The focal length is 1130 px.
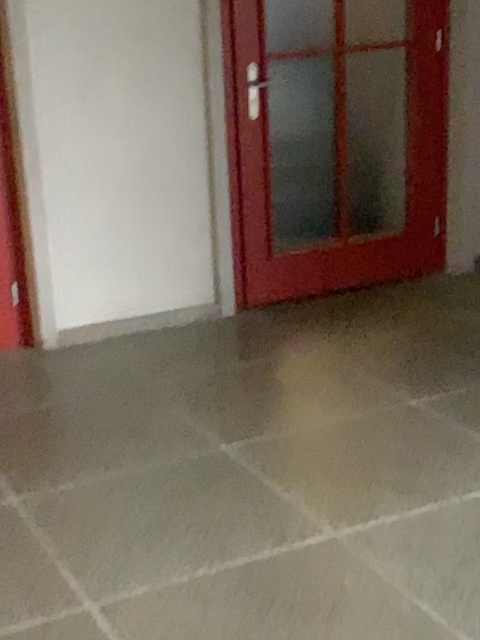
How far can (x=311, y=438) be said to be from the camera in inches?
142

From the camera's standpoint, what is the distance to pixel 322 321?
190 inches

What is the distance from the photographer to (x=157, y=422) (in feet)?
12.5

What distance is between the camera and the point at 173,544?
2995mm

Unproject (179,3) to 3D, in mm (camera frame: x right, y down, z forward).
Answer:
(-249, -1285, 4568)

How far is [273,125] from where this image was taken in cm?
499

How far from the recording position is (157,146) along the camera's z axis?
4678mm

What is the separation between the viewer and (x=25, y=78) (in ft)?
14.3

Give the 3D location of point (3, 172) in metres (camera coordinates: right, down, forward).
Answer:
(-0.94, -0.58, 4.46)

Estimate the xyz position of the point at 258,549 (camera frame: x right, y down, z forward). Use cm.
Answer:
(5, 60, 294)

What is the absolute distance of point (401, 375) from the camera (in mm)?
4141

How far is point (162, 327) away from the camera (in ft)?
15.7
